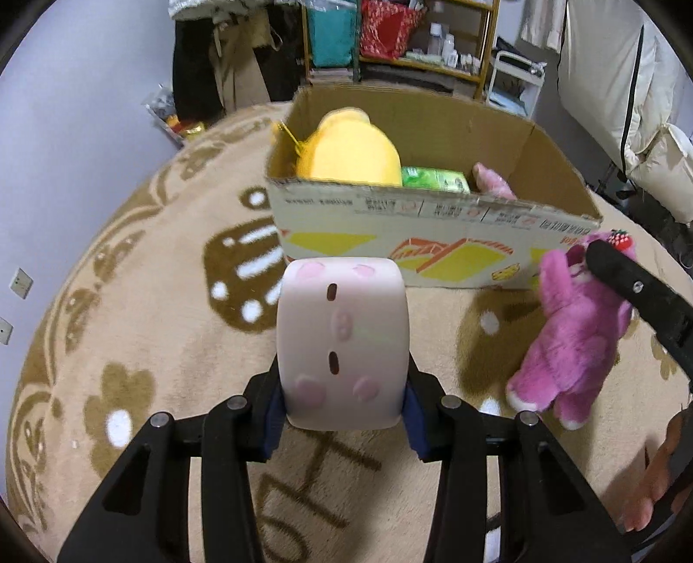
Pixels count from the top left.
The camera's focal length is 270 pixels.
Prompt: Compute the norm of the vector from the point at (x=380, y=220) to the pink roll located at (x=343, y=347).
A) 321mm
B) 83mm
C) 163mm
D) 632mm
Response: B

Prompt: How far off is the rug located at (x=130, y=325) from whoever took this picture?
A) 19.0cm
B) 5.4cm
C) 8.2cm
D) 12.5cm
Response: A

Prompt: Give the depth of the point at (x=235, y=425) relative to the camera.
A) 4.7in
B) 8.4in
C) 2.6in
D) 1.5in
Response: C

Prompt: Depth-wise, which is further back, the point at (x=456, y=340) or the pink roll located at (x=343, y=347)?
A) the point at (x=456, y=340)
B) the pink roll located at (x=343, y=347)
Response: A

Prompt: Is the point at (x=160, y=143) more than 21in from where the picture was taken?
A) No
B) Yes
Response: B

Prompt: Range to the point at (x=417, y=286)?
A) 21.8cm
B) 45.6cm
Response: A

